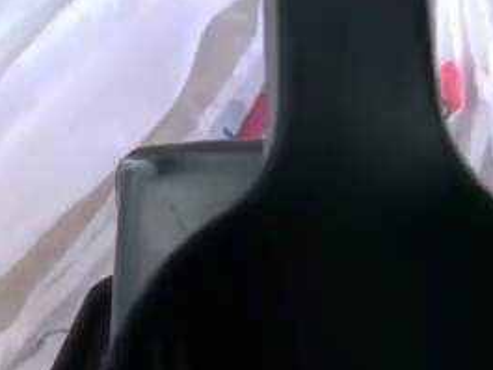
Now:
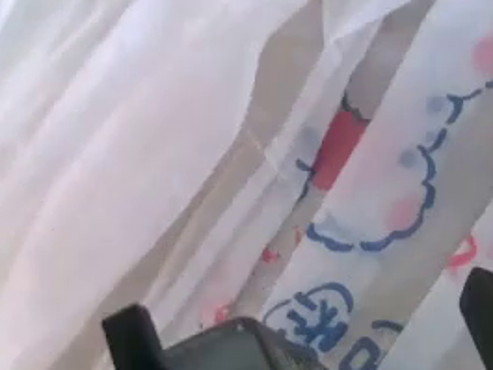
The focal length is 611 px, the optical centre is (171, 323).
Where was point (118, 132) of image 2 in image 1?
[70, 89]
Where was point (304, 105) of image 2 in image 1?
[233, 82]
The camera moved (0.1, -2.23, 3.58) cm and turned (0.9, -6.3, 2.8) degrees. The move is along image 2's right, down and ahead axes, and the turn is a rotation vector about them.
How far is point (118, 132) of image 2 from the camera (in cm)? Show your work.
In image 1: (70, 89)
Lens distortion: small
Corrected for the turn = (70, 89) rotated by (-0.9, 6.3, -2.8) degrees = (128, 106)
Shift in y = 106 - 132 = -26 px
Pixels from centre = 106 - 323 = -217 px
Depth = (focal length * move down - pixels from centre * move ahead) / shift = (611 * (-2.23) - (-217) * 3.58) / (-26) = (-1362.53 - (-776.86)) / (-26) = -585.67 / (-26) = 22.5 cm
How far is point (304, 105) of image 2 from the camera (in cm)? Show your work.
In image 1: (233, 82)
Lens distortion: small
Corrected for the turn = (233, 82) rotated by (-0.9, 6.3, -2.8) degrees = (289, 85)
Shift in y = 85 - 105 = -20 px
Pixels from centre = 85 - 323 = -238 px
Depth = (focal length * move down - pixels from centre * move ahead) / shift = (611 * (-2.23) - (-238) * 3.58) / (-20) = (-1362.53 - (-852.04)) / (-20) = -510.49 / (-20) = 25.5 cm
